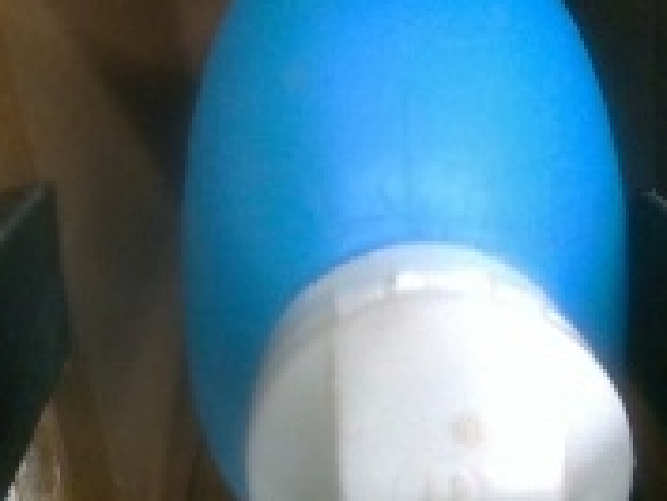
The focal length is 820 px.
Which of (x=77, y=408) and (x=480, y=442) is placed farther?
(x=77, y=408)

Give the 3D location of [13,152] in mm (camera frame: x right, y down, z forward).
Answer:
(-44, -13, 108)

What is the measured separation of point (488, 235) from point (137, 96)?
0.415 feet

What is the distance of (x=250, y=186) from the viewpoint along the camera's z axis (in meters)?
0.078

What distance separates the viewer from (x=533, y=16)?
87mm

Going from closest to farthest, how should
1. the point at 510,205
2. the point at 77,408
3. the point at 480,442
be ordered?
1. the point at 480,442
2. the point at 510,205
3. the point at 77,408

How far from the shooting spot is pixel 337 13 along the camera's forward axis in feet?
0.269

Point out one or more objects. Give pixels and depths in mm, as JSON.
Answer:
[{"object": "blue bottle", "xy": [405, 171], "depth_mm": 74}]

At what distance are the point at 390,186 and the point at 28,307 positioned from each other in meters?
0.040

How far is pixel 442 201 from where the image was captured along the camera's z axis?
2.90 inches

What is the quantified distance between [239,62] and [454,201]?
0.091 feet

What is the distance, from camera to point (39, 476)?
107 millimetres

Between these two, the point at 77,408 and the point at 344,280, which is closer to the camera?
the point at 344,280

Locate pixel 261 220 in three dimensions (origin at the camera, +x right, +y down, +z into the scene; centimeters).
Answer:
(-0.7, -0.3, 7.6)

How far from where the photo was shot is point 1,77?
10.8 cm

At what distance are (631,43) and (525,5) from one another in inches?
1.60

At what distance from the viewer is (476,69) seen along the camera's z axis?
80mm

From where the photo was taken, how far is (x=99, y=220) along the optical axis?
0.466ft
